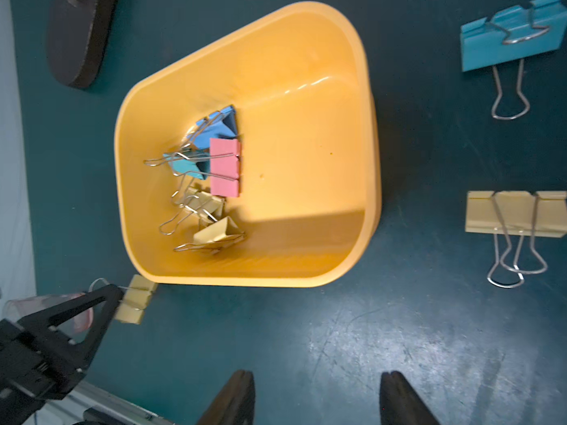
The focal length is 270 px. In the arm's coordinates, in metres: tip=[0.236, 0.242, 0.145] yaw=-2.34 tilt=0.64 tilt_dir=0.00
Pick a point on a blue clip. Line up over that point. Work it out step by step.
Blue clip: at (523, 32)
Where the gripper would land: (389, 299)
Error right in the image ≈ 0.078 m
Error up in the image ≈ 0.161 m
Image right, in the arm's axes = (cos(yaw), sin(yaw)) = (cos(-2.34), sin(-2.34)) = (-0.696, -0.718)
Image up, in the arm's axes = (-sin(yaw), cos(yaw)) = (0.718, -0.696)
Move = error right * image right + error up * image up = 0.078 * (-0.696, -0.718) + 0.161 * (0.718, -0.696) = (0.061, -0.168) m
Target = tip + move = (0.236, 0.242) + (0.061, -0.168) = (0.297, 0.074) m
Length of the move = sqrt(0.061^2 + (-0.168)^2) = 0.179 m
Lined up before the move (within 0.02 m)? 0.179 >= 0.02, so no
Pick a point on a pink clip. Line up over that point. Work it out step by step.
Pink clip: at (225, 166)
Where the gripper would land: (389, 299)
Error right in the image ≈ -0.153 m
Error up in the image ≈ 0.108 m
Image right, in the arm's axes = (cos(yaw), sin(yaw)) = (cos(-2.34), sin(-2.34)) = (-0.696, -0.718)
Image up, in the arm's axes = (-sin(yaw), cos(yaw)) = (0.718, -0.696)
Move = error right * image right + error up * image up = -0.153 * (-0.696, -0.718) + 0.108 * (0.718, -0.696) = (0.184, 0.035) m
Target = tip + move = (0.236, 0.242) + (0.184, 0.035) = (0.420, 0.277) m
Length of the move = sqrt(0.184^2 + 0.035^2) = 0.187 m
Lined up before the move (within 0.02 m)? 0.187 >= 0.02, so no
